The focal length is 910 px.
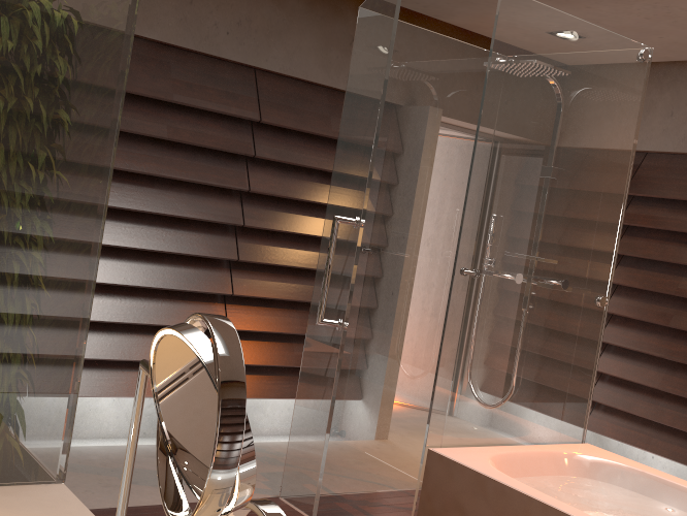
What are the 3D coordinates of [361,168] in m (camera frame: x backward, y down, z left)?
(-3.33, -0.33, -0.07)

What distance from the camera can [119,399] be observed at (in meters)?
4.90

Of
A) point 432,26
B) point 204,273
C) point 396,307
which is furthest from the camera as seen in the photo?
point 432,26

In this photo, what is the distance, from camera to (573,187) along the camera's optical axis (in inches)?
143

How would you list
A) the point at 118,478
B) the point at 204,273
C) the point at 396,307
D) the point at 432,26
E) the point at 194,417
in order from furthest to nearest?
the point at 432,26 > the point at 204,273 > the point at 396,307 > the point at 118,478 > the point at 194,417

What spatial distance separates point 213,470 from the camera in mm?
730

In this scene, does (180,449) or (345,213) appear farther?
(345,213)

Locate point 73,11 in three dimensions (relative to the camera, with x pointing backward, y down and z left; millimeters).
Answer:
(-1946, -514, 562)

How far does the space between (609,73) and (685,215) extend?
6.63 feet

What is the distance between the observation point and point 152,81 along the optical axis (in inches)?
182

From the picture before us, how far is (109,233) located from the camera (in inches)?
181

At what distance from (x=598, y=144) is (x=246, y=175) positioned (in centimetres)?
203

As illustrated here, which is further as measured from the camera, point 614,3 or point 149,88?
point 149,88

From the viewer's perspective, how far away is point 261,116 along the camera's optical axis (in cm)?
495

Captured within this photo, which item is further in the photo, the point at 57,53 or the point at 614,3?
the point at 614,3

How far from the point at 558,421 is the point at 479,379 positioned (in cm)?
52

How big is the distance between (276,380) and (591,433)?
7.07 ft

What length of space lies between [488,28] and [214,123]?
171 centimetres

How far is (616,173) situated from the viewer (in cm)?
376

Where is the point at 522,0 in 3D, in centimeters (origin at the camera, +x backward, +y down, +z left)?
(-334, -95, -66)

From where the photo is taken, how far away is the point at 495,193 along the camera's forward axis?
3.39 m

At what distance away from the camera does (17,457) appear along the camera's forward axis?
2.01 metres

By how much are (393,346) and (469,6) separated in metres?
1.89
